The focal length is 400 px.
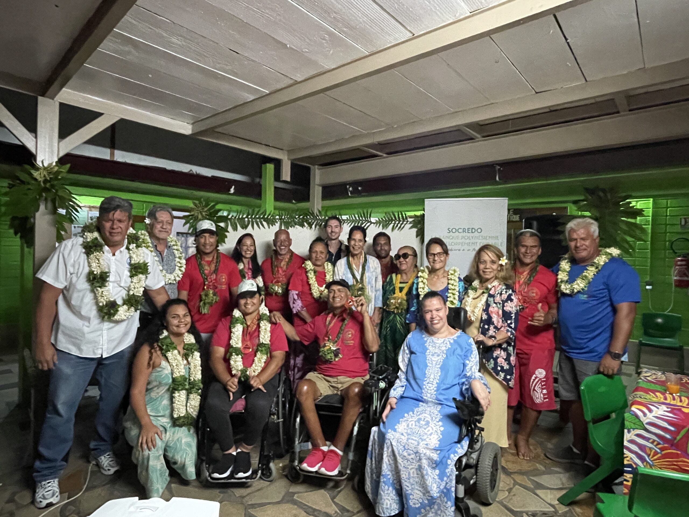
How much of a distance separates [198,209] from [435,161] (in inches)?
93.4

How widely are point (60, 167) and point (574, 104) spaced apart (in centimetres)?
382

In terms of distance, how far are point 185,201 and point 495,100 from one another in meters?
4.27

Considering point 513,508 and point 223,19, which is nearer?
point 223,19

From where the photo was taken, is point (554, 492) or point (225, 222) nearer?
point (554, 492)

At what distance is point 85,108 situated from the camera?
10.2ft

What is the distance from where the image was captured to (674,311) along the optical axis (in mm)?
5449

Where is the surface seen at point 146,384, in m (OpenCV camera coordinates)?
(-1.21, 0.77, 2.45)

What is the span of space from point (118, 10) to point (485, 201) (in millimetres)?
3219

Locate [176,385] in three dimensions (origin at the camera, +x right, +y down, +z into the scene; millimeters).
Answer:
(-1057, 796, 2529)

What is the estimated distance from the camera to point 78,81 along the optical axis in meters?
2.85

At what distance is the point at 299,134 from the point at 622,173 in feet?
9.92

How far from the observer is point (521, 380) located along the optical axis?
9.94ft

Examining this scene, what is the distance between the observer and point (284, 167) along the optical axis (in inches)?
185

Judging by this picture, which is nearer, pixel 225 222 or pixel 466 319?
pixel 466 319

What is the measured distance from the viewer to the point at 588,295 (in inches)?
110

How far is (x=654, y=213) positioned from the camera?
5.51 m

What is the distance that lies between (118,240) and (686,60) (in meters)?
3.61

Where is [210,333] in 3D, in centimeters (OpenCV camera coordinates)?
(-107, 59, 320)

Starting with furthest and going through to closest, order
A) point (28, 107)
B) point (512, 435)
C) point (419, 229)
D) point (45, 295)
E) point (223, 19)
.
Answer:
1. point (419, 229)
2. point (512, 435)
3. point (28, 107)
4. point (45, 295)
5. point (223, 19)

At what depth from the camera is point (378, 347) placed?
9.65 feet

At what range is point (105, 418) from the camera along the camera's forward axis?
274 cm

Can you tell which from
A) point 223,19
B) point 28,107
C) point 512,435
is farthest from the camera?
point 512,435
